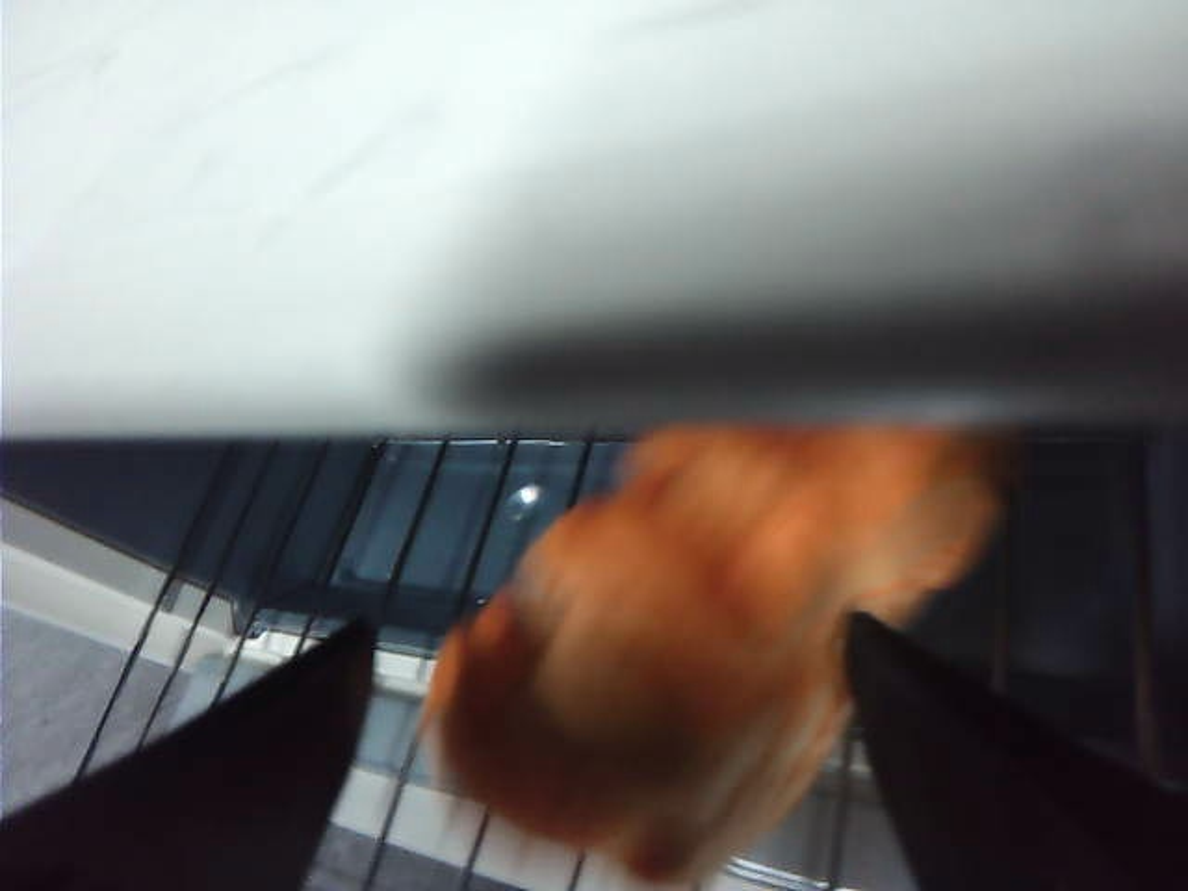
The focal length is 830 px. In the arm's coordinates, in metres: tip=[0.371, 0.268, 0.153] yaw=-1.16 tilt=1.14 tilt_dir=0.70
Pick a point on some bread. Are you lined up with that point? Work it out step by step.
Bread: pixel (708, 630)
Where the gripper would land if it went straight down: (615, 643)
Error right in the picture: about 0.016 m
Error up in the picture: about -0.003 m
Picture right, in the arm's axes = (cos(yaw), sin(yaw)) = (cos(-1.16), sin(-1.16)) = (0.399, -0.917)
Picture up, in the arm's axes = (-sin(yaw), cos(yaw)) = (0.917, 0.399)
Move = error right * picture right + error up * picture up = 0.016 * (0.399, -0.917) + (-0.003) * (0.917, 0.399) = (0.004, -0.016) m
New position = tip + move = (0.371, 0.268) + (0.004, -0.016) = (0.375, 0.252) m
Distance to move = sqrt(0.004^2 + (-0.016)^2) = 0.016 m
Lined up (within 0.02 m)? 0.016 < 0.02, so yes
